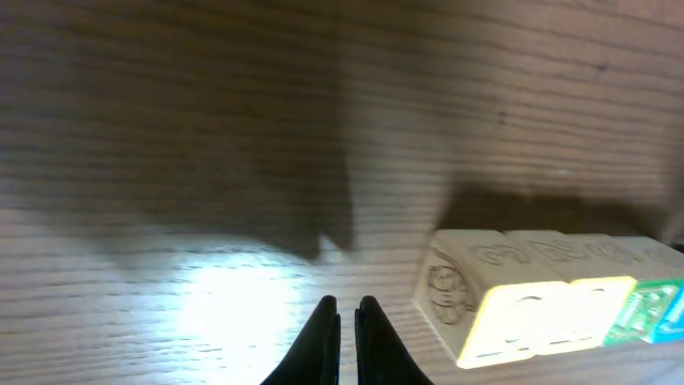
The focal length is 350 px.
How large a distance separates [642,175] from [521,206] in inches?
2.37

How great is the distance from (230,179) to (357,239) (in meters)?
0.042

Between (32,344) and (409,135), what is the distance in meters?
0.114

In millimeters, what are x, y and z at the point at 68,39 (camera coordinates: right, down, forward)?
(-54, -30, 67)

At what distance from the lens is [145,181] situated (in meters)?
0.082

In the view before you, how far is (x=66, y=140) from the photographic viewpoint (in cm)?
7.3

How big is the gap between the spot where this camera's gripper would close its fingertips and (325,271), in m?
0.017

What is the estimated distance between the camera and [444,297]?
0.354 ft

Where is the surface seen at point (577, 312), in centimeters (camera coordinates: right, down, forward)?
(7.4, 3.8, 11.0)

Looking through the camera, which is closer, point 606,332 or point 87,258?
point 87,258

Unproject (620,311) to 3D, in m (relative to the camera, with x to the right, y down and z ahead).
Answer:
(0.094, 0.040, 0.117)

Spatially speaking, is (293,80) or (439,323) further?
(439,323)

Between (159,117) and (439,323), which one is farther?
(439,323)

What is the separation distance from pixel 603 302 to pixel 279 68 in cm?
12.3

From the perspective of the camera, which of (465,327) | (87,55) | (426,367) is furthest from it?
(426,367)

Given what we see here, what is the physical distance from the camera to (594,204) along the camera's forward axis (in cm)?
13.7

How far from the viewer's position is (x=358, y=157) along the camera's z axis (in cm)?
9.6

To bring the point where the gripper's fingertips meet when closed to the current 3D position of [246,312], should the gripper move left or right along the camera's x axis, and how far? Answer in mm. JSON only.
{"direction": "left", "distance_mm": 29}

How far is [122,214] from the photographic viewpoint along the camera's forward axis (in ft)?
0.272

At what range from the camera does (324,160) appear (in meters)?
0.094

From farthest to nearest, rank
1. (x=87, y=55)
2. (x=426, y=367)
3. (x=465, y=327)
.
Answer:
(x=426, y=367) > (x=465, y=327) > (x=87, y=55)

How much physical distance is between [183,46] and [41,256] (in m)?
0.060

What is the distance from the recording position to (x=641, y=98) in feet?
0.398

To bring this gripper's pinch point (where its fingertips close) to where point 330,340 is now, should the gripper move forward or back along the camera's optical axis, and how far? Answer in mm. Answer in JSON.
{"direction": "back", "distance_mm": 22}

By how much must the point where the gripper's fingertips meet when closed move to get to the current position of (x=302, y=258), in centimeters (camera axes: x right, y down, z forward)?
(-1.1, -1.4, 0.9)

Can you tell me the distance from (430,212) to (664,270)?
9.2cm

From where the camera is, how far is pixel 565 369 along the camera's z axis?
186mm
